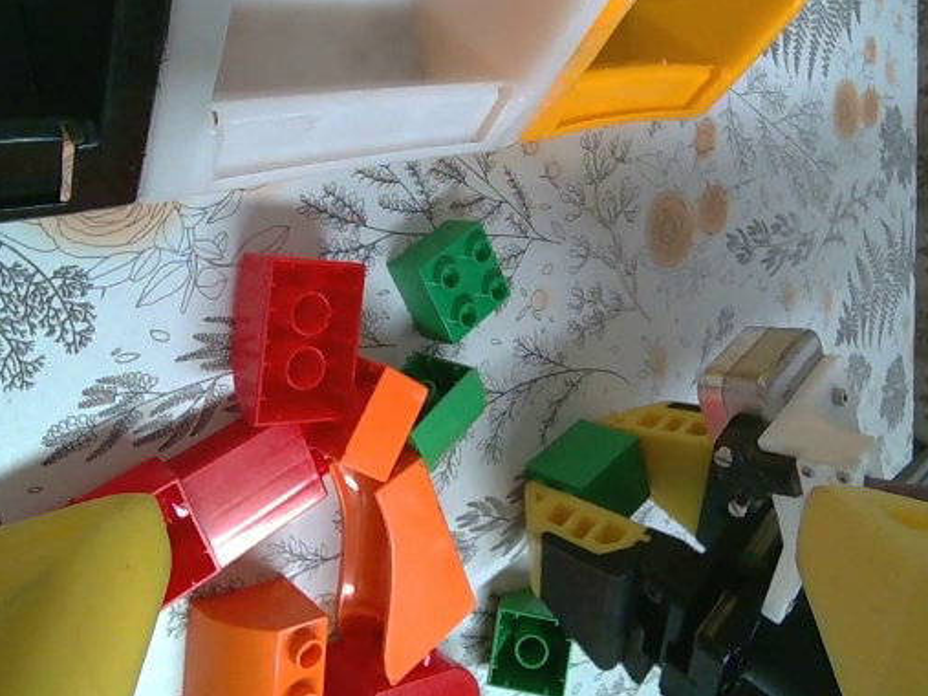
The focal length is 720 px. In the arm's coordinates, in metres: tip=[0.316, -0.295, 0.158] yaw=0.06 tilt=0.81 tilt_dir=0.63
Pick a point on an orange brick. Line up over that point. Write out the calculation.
Orange brick: pixel (257, 636)
Spot straight below the gripper: (146, 368)
Error right in the image: about 0.020 m
Error up in the image: about -0.076 m
Image right, in the arm's axes = (cos(yaw), sin(yaw)) = (cos(0.06), sin(0.06)) = (0.998, 0.060)
Image up, in the arm's axes = (-sin(yaw), cos(yaw)) = (-0.060, 0.998)
Move = error right * image right + error up * image up = 0.020 * (0.998, 0.060) + (-0.076) * (-0.060, 0.998) = (0.025, -0.075) m
New position = tip + move = (0.316, -0.295) + (0.025, -0.075) = (0.341, -0.370) m
Distance to move = sqrt(0.025^2 + (-0.075)^2) = 0.079 m
Already lined up (within 0.02 m)? 0.079 >= 0.02, so no
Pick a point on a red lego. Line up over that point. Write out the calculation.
Red lego: pixel (299, 306)
Spot straight below the gripper: (146, 368)
Error right in the image: about 0.037 m
Error up in the image: about 0.017 m
Image right, in the arm's axes = (cos(yaw), sin(yaw)) = (cos(0.06), sin(0.06)) = (0.998, 0.060)
Image up, in the arm's axes = (-sin(yaw), cos(yaw)) = (-0.060, 0.998)
Move = error right * image right + error up * image up = 0.037 * (0.998, 0.060) + 0.017 * (-0.060, 0.998) = (0.036, 0.019) m
New position = tip + move = (0.316, -0.295) + (0.036, 0.019) = (0.352, -0.276) m
Distance to move = sqrt(0.036^2 + 0.019^2) = 0.041 m
Already lined up (within 0.02 m)? 0.041 >= 0.02, so no
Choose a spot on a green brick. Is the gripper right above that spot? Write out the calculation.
Green brick: pixel (453, 286)
Spot straight below the gripper: (146, 368)
Error right in the image: about 0.092 m
Error up in the image: about 0.019 m
Image right, in the arm's axes = (cos(yaw), sin(yaw)) = (cos(0.06), sin(0.06)) = (0.998, 0.060)
Image up, in the arm's axes = (-sin(yaw), cos(yaw)) = (-0.060, 0.998)
Move = error right * image right + error up * image up = 0.092 * (0.998, 0.060) + 0.019 * (-0.060, 0.998) = (0.091, 0.024) m
New position = tip + move = (0.316, -0.295) + (0.091, 0.024) = (0.407, -0.271) m
Distance to move = sqrt(0.091^2 + 0.024^2) = 0.094 m
Lined up (within 0.02 m)? 0.094 >= 0.02, so no
